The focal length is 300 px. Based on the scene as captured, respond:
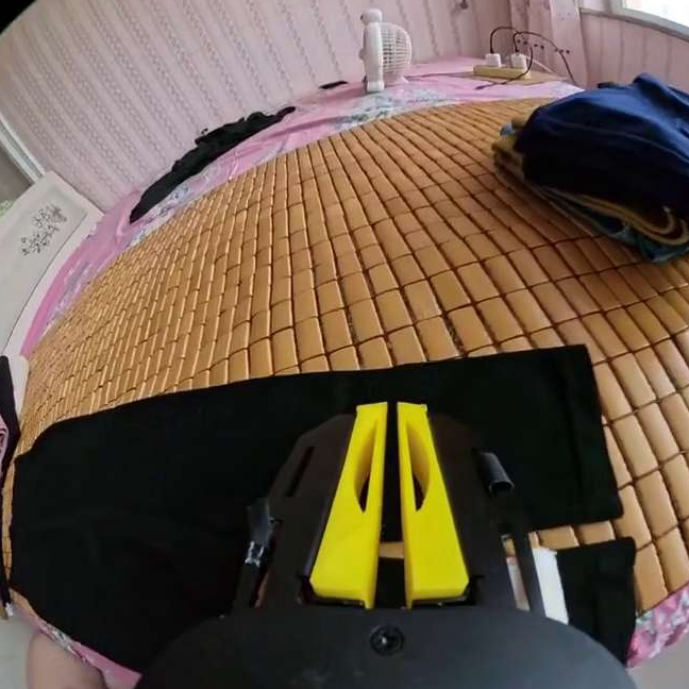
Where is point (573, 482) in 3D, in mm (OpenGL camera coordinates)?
(169, -96, -160)

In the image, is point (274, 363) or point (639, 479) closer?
point (639, 479)

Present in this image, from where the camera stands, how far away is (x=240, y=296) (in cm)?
43.2

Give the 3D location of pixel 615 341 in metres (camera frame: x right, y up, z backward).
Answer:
(0.250, 0.016, -0.207)

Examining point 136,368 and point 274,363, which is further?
point 136,368

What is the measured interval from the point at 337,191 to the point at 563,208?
0.371 meters

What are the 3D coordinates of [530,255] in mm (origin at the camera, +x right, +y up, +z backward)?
(205, 111, -295)

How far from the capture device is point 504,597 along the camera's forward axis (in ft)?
0.132

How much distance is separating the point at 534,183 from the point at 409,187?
193 mm

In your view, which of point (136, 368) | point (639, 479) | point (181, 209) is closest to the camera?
point (639, 479)

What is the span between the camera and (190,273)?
0.557m

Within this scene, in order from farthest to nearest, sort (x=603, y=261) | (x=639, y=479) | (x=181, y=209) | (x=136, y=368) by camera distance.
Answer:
(x=181, y=209)
(x=136, y=368)
(x=603, y=261)
(x=639, y=479)

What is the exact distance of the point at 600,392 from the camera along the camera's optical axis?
0.620ft

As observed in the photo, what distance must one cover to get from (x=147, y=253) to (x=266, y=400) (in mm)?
766

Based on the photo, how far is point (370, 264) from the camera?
1.206ft

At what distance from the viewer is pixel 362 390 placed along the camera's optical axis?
0.268m

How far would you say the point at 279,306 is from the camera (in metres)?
0.381

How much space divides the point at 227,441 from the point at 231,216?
53.7cm

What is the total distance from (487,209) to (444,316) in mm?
203

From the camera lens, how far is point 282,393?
0.973 ft

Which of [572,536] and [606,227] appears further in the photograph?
[606,227]

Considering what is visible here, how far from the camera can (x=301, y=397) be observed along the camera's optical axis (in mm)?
286

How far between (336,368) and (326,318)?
0.069 metres
